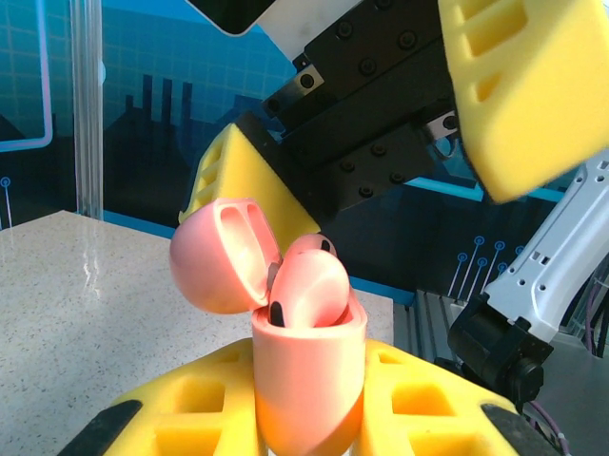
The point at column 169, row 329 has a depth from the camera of 49.0cm.
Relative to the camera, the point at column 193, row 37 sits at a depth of 67.9cm.
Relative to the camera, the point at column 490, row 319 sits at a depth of 37.1cm.
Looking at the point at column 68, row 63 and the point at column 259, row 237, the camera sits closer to the point at column 259, row 237.
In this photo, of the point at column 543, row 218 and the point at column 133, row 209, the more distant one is the point at column 133, row 209.
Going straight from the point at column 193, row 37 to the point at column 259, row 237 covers 72.7cm.
